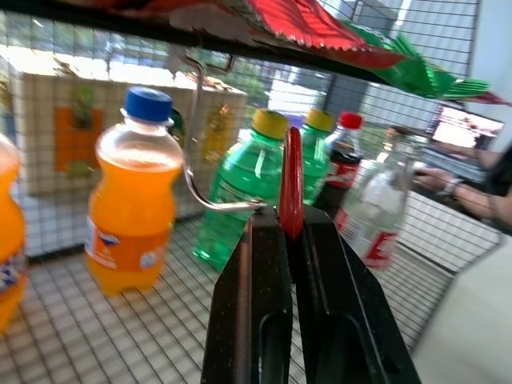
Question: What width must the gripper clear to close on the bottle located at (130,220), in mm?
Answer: Roughly 53 mm

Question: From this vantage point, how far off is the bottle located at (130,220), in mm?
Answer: Roughly 216 mm

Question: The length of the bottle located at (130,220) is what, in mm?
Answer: Roughly 152 mm

